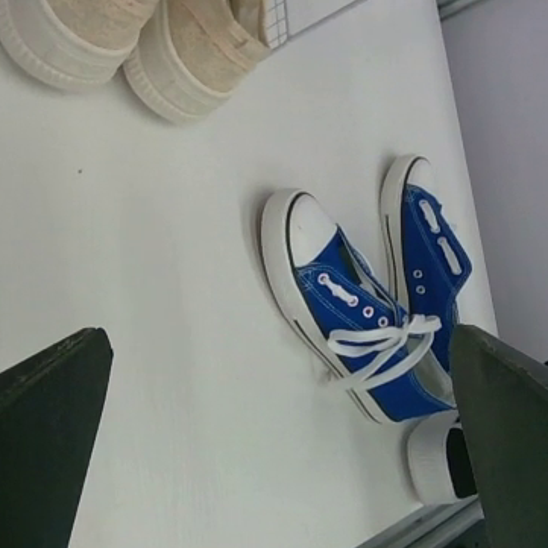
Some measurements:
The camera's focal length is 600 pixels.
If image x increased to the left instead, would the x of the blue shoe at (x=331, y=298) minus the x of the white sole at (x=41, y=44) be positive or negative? negative
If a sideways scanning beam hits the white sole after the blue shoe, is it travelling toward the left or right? left
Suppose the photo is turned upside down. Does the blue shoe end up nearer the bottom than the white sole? no
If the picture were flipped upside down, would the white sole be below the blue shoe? yes
